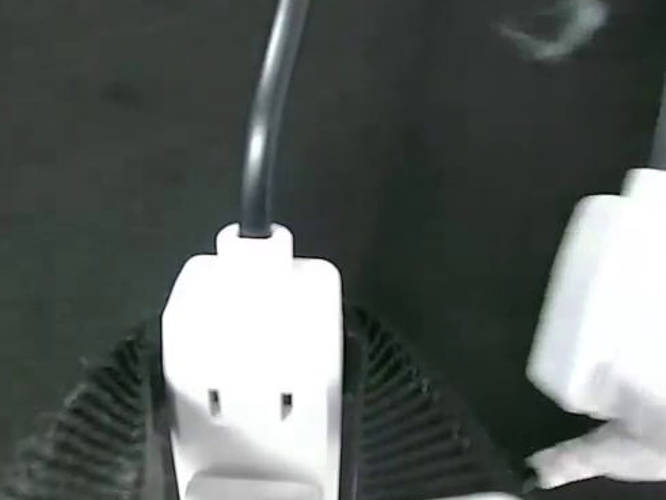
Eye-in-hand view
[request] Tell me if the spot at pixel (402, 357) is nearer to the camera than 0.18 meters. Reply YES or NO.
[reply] YES
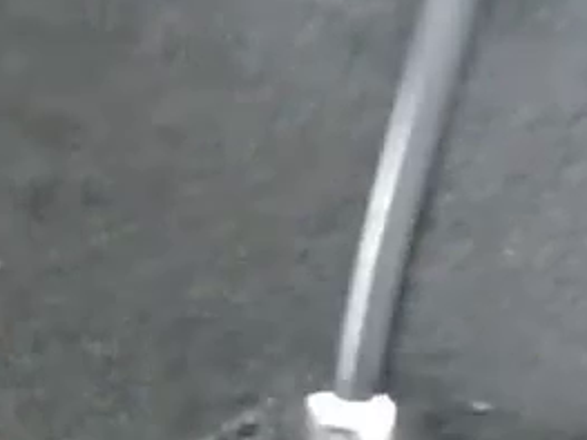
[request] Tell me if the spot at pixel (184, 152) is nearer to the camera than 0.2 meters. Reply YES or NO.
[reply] YES
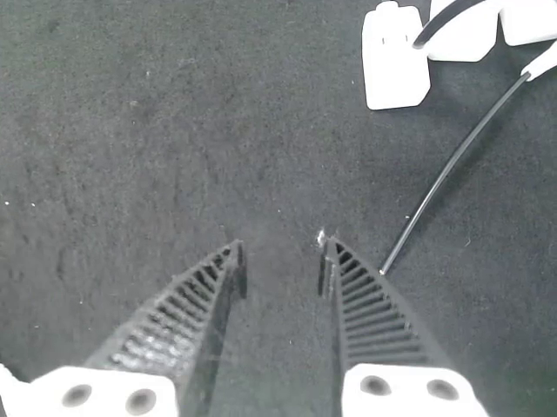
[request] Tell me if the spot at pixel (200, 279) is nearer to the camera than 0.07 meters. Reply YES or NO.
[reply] NO
